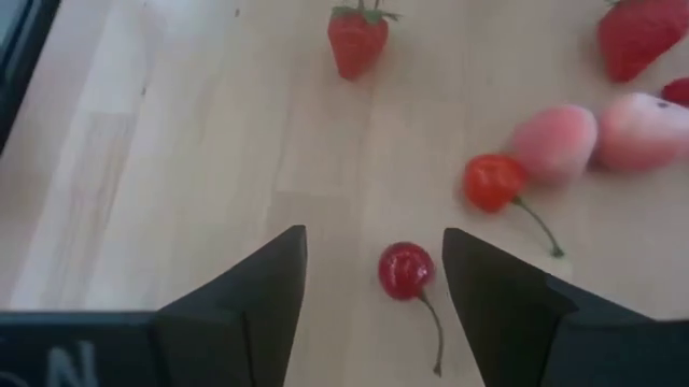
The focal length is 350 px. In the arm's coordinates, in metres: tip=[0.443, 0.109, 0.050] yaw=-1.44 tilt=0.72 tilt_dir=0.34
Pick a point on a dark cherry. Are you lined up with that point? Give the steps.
Dark cherry: pixel (406, 268)
Spot straight below the gripper: (386, 266)
Error right in the image ≈ 0.008 m
Error up in the image ≈ -0.001 m
Image right, in the arm's axes = (cos(yaw), sin(yaw)) = (cos(-1.44), sin(-1.44)) = (0.130, -0.991)
Image up, in the arm's axes = (-sin(yaw), cos(yaw)) = (0.991, 0.130)
Move = error right × image right + error up × image up = 0.008 × (0.130, -0.991) + (-0.001) × (0.991, 0.130) = (0.000, -0.008) m
Goal = tip + move = (0.443, 0.109) + (0.000, -0.008) = (0.443, 0.101) m
Distance to move = √(0.000² + (-0.008)²) = 0.008 m
Lined up (within 0.02 m)? 0.008 < 0.02, so yes
